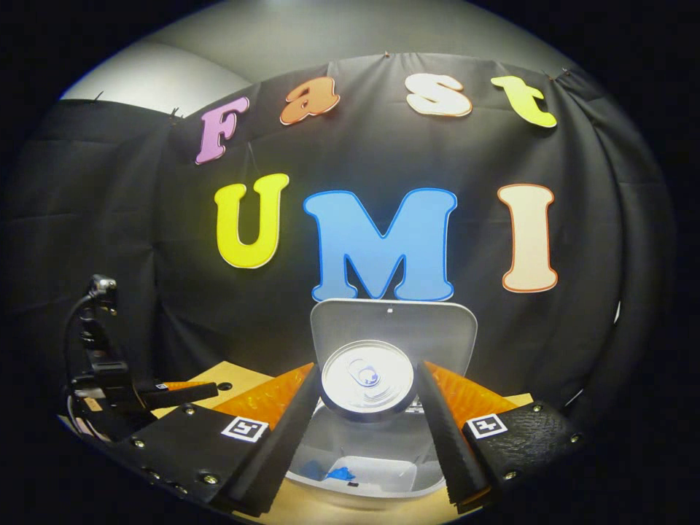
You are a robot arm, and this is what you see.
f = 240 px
Operator: The point at x=425, y=239 is how far from the camera in centimeters?
Robot: 48.9
Operator: The point at x=502, y=297 is how far from the camera in centimeters?
Robot: 46.9
Operator: The point at x=423, y=132 is how far from the camera in centimeters?
Robot: 48.4
Operator: The point at x=194, y=178 is how far from the camera in centimeters?
Robot: 63.2
Operator: The point at x=179, y=300 is how far from the camera in centimeters?
Robot: 68.0
Operator: The point at x=397, y=126 is how far from the camera in centimeters?
Robot: 49.8
Operator: please estimate depth for the point at x=537, y=386
Give it in centimeters.
Robot: 44.9
